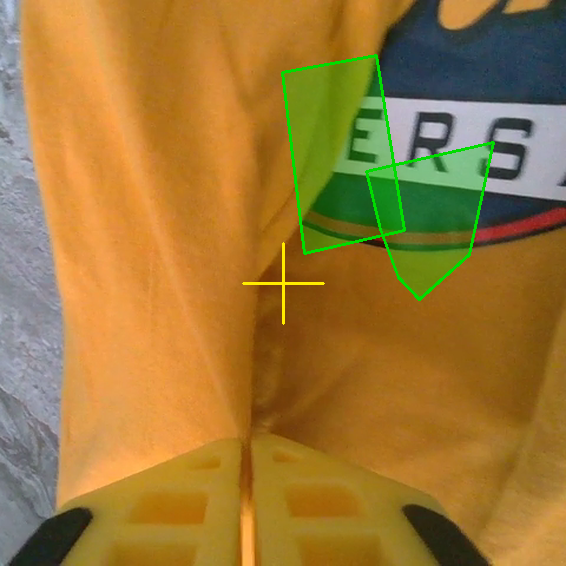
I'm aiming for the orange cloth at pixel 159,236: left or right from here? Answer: Left
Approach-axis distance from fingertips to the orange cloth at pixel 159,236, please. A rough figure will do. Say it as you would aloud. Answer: Forty-four millimetres
